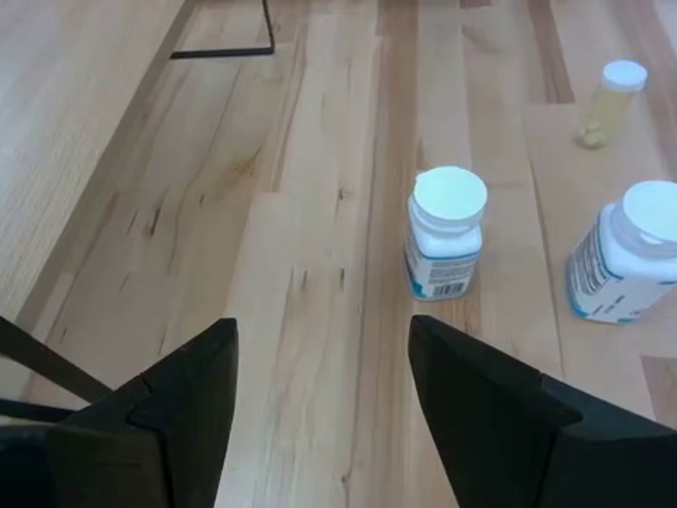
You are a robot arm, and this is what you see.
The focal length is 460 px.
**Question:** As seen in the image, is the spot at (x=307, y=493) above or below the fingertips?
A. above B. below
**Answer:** B

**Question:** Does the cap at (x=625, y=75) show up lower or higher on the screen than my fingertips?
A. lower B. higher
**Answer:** B

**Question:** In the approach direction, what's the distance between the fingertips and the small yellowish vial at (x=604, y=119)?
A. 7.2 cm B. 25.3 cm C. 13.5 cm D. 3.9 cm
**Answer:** B

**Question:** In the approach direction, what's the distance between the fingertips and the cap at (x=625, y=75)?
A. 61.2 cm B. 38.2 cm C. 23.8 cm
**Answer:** C

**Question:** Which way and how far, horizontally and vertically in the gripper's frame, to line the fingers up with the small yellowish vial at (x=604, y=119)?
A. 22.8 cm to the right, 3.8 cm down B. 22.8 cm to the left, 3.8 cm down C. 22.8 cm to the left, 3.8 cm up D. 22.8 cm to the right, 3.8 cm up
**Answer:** D

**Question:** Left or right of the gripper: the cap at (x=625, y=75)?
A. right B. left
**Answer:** A

